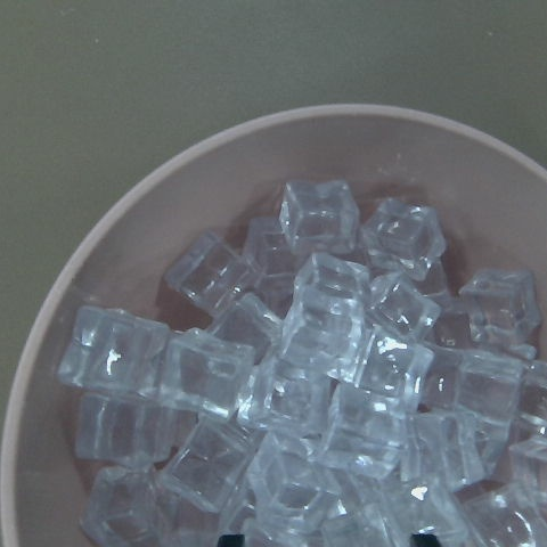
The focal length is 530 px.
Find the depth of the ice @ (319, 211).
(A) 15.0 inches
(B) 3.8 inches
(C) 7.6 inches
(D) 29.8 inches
C
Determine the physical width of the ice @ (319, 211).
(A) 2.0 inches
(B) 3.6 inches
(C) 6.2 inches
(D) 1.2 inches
D
